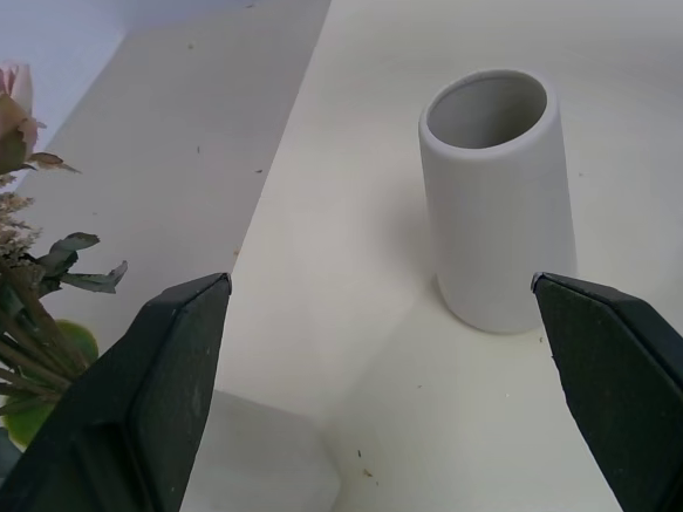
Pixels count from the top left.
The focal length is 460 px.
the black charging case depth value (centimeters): Not visible
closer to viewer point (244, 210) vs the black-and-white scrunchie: Can't see any black-and-white scrunchie
